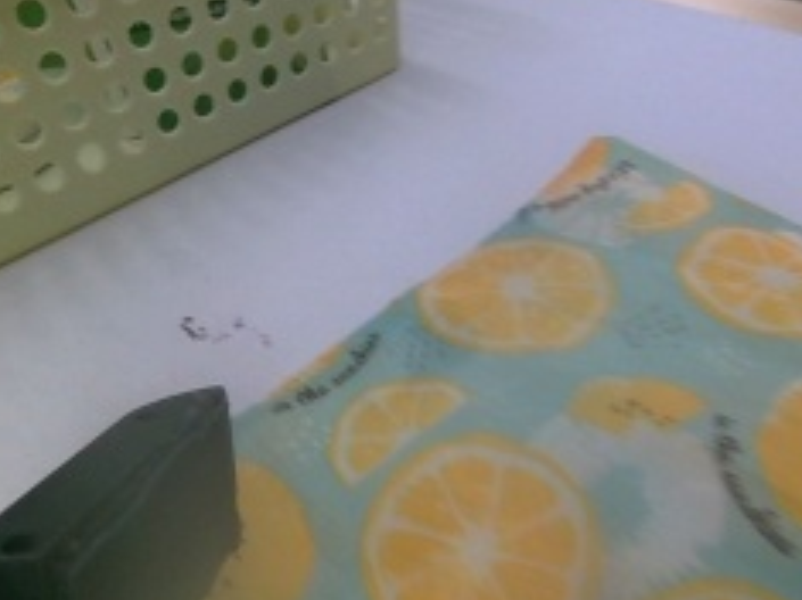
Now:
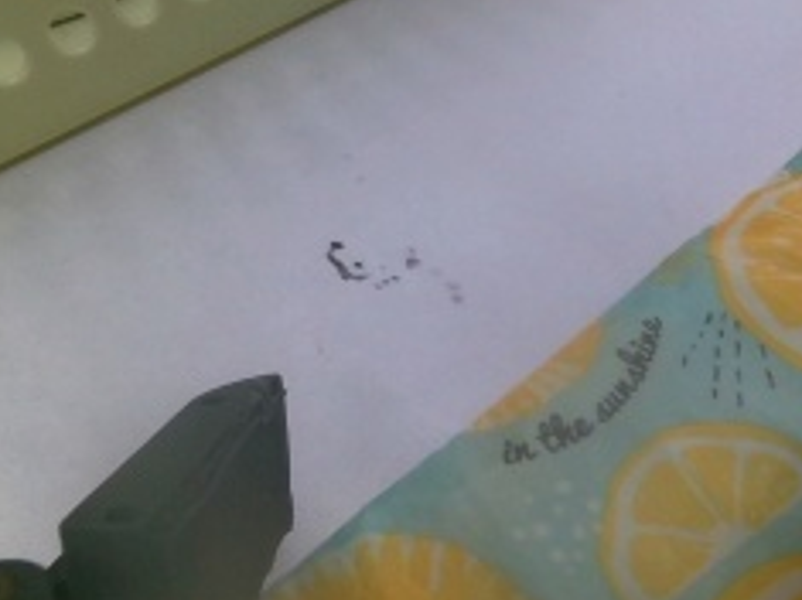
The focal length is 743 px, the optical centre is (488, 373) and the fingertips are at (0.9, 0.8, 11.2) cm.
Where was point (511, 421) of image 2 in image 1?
[281, 395]
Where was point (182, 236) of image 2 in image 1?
[81, 323]
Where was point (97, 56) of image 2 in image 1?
[20, 212]
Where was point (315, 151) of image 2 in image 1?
[176, 263]
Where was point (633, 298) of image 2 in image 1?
[366, 324]
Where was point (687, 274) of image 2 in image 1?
[400, 307]
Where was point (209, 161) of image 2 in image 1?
[101, 276]
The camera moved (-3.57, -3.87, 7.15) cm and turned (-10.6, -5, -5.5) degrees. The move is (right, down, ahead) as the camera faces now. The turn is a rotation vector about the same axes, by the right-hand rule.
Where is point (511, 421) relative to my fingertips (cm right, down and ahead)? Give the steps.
Match in image 1: (281, 395)
Lens distortion: small
Corrected for the turn = (281, 395) rotated by (10.6, 5, 5.5) degrees = (353, 241)
Disparity in y = 241 - 421 = -180 px
Pixels from centre = 241 - 373 = -132 px
Depth = (focal length * move down - pixels from centre * move ahead) / disparity = (743 * (-3.87) - (-132) * 7.15) / (-180) = (-2875.41 - (-943.8)) / (-180) = -1931.61 / (-180) = 10.7 cm
Right of the camera = (x - centre x) * depth / focal length = (511 - 488) * 10.7 / 743 = 0.3 cm
Down from the camera = (y - centre y) * depth / focal length = (421 - 373) * 10.7 / 743 = 0.7 cm
Offset = (right, down, depth) - fingertips = (0.3, 0.7, 10.7) - (0.9, 0.8, 11.2) = (-0.6, -0.1, -0.5) cm
Would the fingertips close on that exact spot? yes
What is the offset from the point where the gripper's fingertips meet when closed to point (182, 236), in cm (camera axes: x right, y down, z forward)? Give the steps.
Match in image 1: (81, 323)
Lens distortion: small
Corrected for the turn = (81, 323) rotated by (10.6, 5, 5.5) degrees = (163, 151)
Disparity in y = 151 - 236 = -85 px
Pixels from centre = 151 - 373 = -222 px
Depth = (focal length * move down - pixels from centre * move ahead) / disparity = (743 * (-3.87) - (-222) * 7.15) / (-85) = (-2875.41 - (-1587.3)) / (-85) = -1288.11 / (-85) = 15.2 cm
Right of the camera = (x - centre x) * depth / focal length = (182 - 488) * 15.2 / 743 = -6.3 cm
Down from the camera = (y - centre y) * depth / focal length = (236 - 373) * 15.2 / 743 = -2.8 cm
Offset = (right, down, depth) - fingertips = (-6.3, -2.8, 15.2) - (0.9, 0.8, 11.2) = (-7.2, -3.6, 4.0) cm
Would the fingertips close on that exact spot? no
